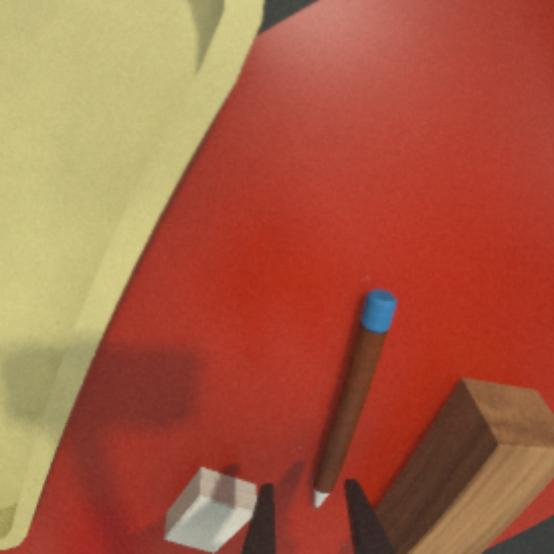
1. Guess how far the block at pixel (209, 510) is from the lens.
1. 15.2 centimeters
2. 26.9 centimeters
1
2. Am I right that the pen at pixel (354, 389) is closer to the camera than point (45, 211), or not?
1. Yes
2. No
2
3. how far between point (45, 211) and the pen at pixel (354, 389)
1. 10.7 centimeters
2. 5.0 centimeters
1
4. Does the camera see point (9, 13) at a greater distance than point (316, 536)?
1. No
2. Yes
1
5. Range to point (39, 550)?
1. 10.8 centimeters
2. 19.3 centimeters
2
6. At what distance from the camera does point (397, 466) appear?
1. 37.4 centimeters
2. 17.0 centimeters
2
